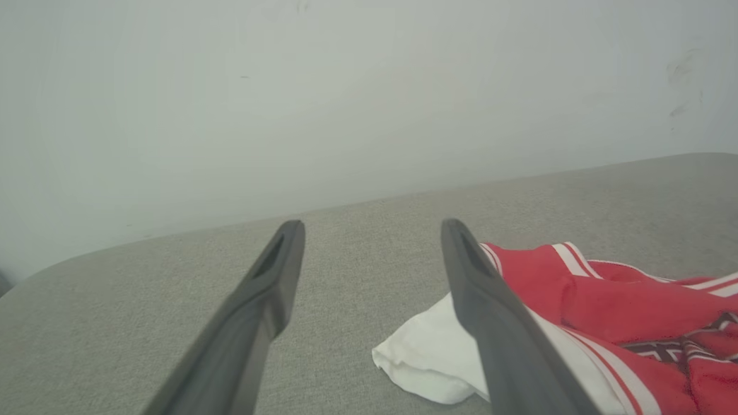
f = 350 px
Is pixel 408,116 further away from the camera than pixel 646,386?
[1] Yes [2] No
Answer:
[1] Yes
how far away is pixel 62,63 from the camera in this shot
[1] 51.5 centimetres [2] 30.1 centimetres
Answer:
[1] 51.5 centimetres
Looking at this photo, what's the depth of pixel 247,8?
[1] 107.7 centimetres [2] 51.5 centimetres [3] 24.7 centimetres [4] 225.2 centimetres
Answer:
[2] 51.5 centimetres
